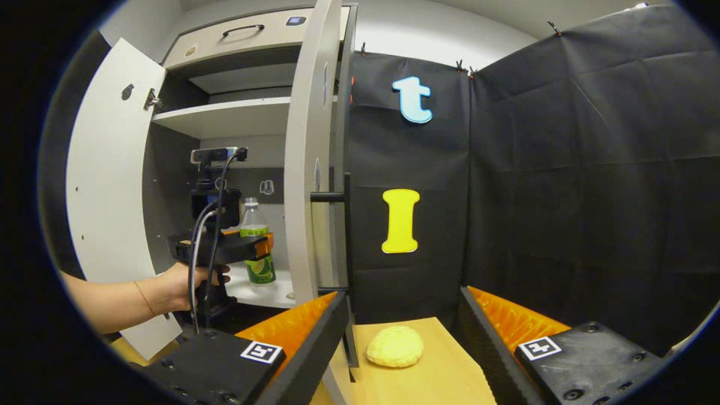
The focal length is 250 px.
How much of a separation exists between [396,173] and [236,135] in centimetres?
68.9

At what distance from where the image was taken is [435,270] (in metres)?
1.09

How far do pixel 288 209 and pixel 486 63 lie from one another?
68.64 inches

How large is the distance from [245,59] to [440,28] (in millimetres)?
1520

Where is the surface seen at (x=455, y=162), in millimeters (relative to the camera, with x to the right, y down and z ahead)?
(462, -221, 1097)

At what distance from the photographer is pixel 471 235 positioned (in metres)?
1.06

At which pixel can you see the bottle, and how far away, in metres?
(262, 266), 0.454 metres

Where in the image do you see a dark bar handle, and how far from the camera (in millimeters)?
[328,196], 191 millimeters

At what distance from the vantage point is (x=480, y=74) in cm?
103.4

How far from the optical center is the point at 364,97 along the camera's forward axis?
40.98 inches

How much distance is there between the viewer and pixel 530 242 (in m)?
0.74

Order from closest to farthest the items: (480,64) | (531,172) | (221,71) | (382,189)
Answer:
(221,71) → (531,172) → (382,189) → (480,64)

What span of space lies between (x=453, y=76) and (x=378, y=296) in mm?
1390

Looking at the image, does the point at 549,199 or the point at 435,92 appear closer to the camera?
the point at 549,199

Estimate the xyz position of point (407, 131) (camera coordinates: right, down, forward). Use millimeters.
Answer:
(219, -379, 1074)

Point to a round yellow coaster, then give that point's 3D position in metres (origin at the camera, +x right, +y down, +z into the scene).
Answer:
[395, 347], at (0.079, 0.476, 0.577)

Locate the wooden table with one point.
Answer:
(427, 397)

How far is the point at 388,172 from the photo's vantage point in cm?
105.8

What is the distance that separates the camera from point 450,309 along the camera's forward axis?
1095 millimetres

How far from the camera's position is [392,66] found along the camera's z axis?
107.8 cm

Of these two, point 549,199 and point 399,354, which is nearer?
point 399,354
